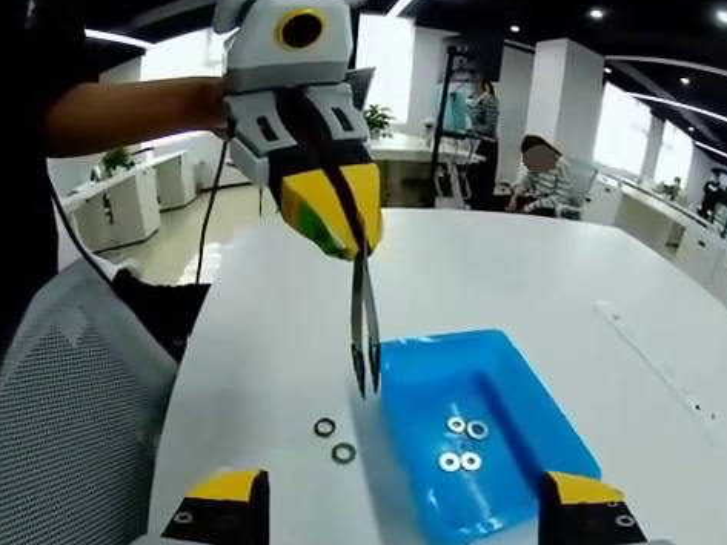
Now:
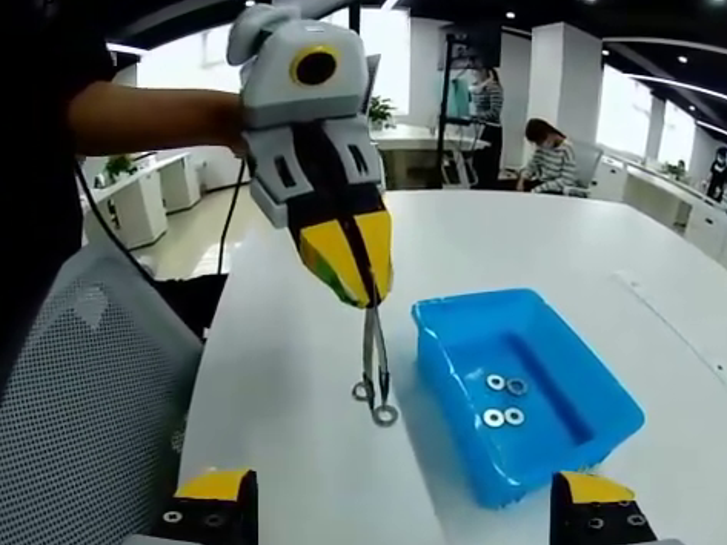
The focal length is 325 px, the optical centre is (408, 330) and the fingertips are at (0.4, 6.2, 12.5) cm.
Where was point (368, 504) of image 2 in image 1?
[322, 541]
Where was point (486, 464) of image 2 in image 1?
[437, 510]
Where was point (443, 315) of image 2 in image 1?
[406, 355]
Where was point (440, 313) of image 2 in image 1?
[403, 354]
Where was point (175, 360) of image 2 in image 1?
[150, 383]
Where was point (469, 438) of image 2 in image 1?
[422, 482]
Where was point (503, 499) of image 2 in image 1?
out of view
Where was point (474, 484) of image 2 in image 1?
[424, 529]
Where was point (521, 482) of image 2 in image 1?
[470, 530]
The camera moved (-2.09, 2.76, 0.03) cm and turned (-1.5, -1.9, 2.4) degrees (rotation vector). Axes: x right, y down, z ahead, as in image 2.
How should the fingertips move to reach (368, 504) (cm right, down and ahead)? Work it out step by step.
Same point in image 1: (322, 541)
Lens distortion: too large to triangulate
Estimated depth ≈ 18.4 cm
Right of the camera ≈ -2.6 cm
Down from the camera ≈ 11.0 cm
From the fingertips = (right, down, depth) − fingertips = (-2.6, 11.0, 18.4) − (0.4, 6.2, 12.5) = (-3.0, 4.8, 5.9) cm
Between the fingers? no
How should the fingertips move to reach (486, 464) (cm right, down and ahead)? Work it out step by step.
Same point in image 1: (437, 510)
Lens distortion: too large to triangulate
Estimated depth ≈ 16.4 cm
Right of the camera ≈ 4.3 cm
Down from the camera ≈ 7.3 cm
From the fingertips = (right, down, depth) − fingertips = (4.3, 7.3, 16.4) − (0.4, 6.2, 12.5) = (3.9, 1.1, 3.9) cm
Between the fingers? no
